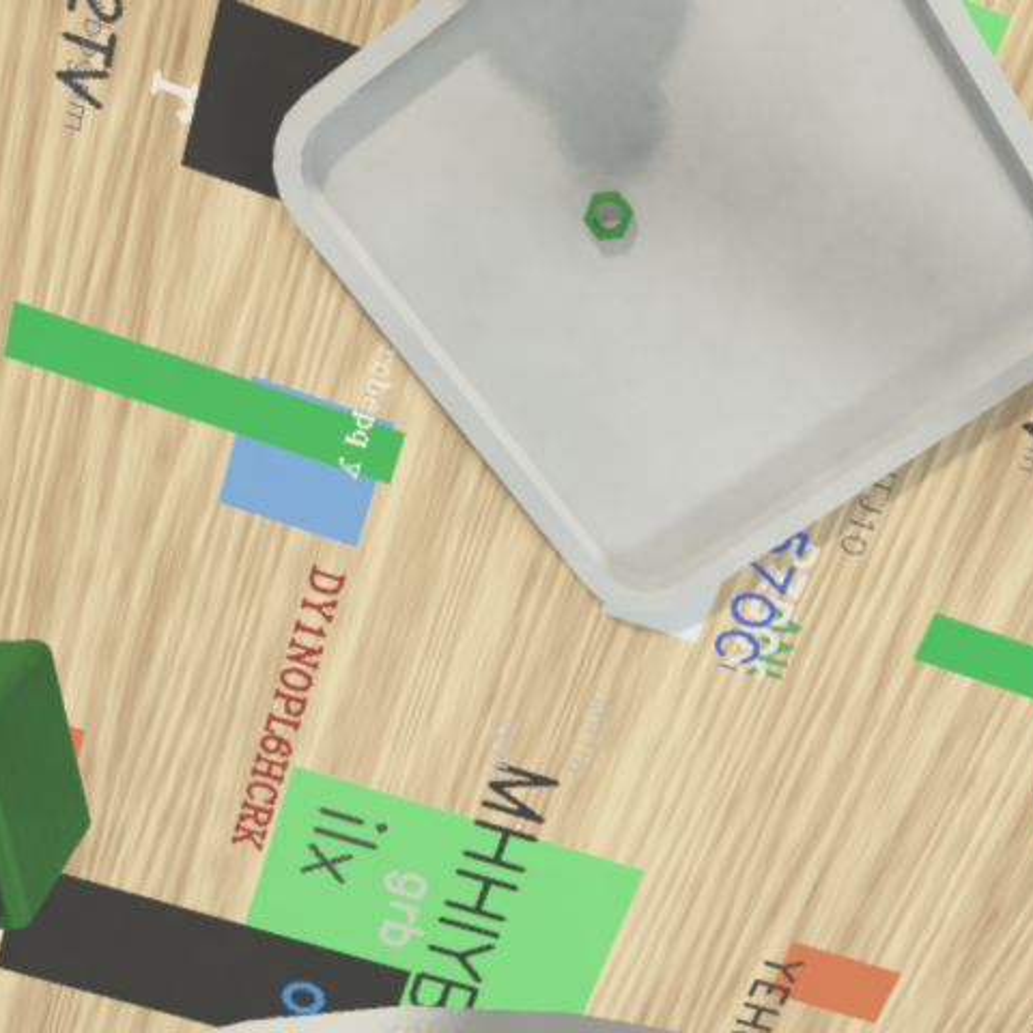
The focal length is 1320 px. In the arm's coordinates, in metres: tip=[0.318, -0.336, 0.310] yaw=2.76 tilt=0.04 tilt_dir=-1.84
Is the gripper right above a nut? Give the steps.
Nut: at (597, 227)
Spot straight below the gripper: (617, 265)
Offset right in the picture ≈ -0.005 m
Offset up in the picture ≈ 0.013 m
Picture right, in the arm's axes = (cos(yaw), sin(yaw)) = (cos(2.76), sin(2.76)) = (-0.928, 0.372)
Picture up, in the arm's axes = (-sin(yaw), cos(yaw)) = (-0.372, -0.928)
Move = offset right · picture right + offset up · picture up = -0.005 · (-0.928, 0.372) + 0.013 · (-0.372, -0.928) = (0.000, -0.014) m
Target = tip + move = (0.318, -0.336) + (0.000, -0.014) = (0.318, -0.350) m
Length of the move = √(0.000² + (-0.014)²) = 0.014 m
Lined up (within 0.02 m)? 0.014 < 0.02, so yes
